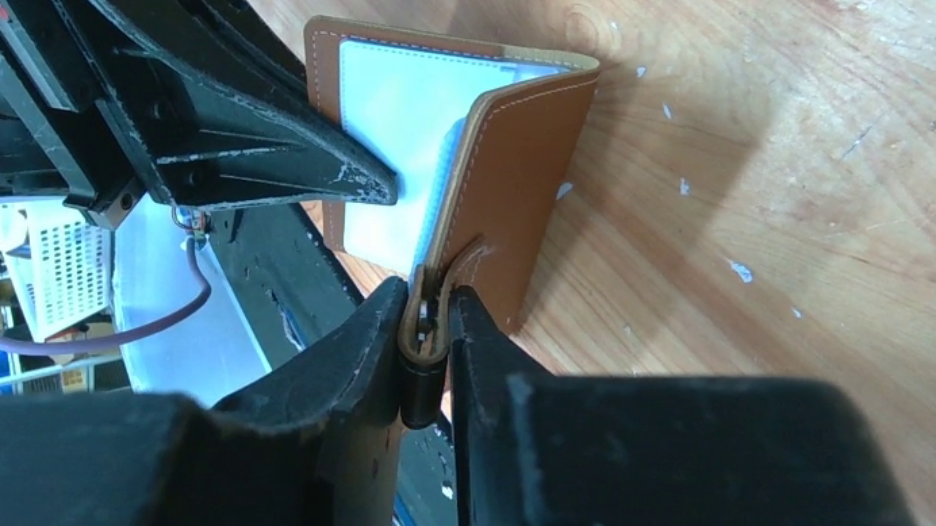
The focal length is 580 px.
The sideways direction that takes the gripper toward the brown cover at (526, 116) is right.
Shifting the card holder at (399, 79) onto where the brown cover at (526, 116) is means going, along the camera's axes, 0.034 m to the right, 0.016 m down and 0.028 m back.
